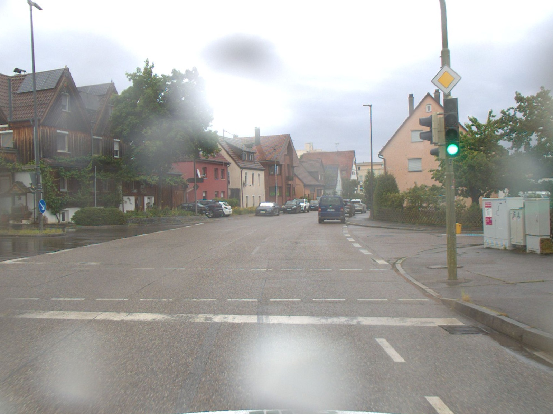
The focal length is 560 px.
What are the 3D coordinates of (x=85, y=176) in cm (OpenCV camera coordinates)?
(-1307, -203, 3799)

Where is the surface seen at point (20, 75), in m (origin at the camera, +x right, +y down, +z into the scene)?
(-18.62, -9.11, 40.11)

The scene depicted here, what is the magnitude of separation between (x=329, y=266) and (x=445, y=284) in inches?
151

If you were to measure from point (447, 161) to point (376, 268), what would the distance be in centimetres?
2849

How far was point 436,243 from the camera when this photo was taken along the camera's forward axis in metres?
22.3

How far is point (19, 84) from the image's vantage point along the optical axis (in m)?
37.7

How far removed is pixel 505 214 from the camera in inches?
678

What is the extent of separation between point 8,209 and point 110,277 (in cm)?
2801

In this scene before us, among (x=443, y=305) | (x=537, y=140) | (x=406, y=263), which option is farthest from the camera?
(x=537, y=140)

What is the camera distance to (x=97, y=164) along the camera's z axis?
39905 millimetres

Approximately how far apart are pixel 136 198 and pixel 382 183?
1953 centimetres

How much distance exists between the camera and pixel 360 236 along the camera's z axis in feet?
84.4

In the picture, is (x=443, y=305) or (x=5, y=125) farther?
(x=5, y=125)

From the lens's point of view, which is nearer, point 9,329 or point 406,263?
point 9,329

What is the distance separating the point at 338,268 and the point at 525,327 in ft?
23.6

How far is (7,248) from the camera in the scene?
35.7 meters

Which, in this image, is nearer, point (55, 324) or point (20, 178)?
point (55, 324)

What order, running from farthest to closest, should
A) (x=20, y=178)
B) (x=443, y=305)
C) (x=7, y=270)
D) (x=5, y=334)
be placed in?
(x=20, y=178) → (x=7, y=270) → (x=443, y=305) → (x=5, y=334)

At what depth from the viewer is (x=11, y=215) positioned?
3484 cm

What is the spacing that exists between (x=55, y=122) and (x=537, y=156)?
29.3 meters

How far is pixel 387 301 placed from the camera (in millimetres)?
8967

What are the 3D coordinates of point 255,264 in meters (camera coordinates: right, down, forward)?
(-0.54, 1.40, 14.10)

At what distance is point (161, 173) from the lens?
132 feet
